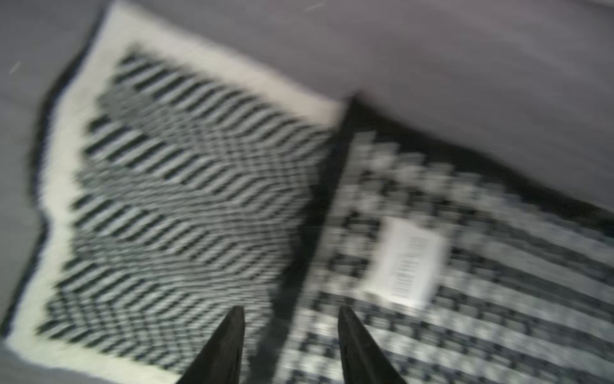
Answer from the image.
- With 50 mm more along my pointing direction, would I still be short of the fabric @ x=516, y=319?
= no
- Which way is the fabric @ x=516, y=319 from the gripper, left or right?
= right
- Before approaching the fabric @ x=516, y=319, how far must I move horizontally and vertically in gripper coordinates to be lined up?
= 155 mm to the right, then 56 mm down
